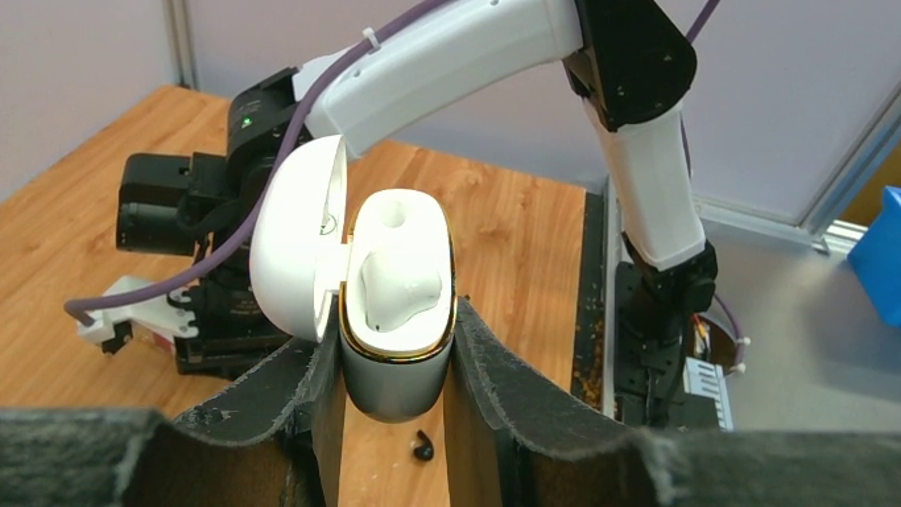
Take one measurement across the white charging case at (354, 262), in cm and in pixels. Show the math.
True size ≈ 4.7 cm
Edges: (272, 181), (448, 354)
Size in pixels = √((448 - 272)² + (354 - 181)²) = 247 px
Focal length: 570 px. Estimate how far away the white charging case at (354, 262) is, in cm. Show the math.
Depth = focal length · true size / size in pixels = 570 · 4.7 / 247 = 10.8 cm
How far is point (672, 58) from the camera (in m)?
0.358
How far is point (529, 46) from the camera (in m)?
0.352
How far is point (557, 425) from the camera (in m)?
0.073
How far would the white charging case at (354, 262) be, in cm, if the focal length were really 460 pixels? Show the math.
Depth = focal length · true size / size in pixels = 460 · 4.7 / 247 = 8.8 cm
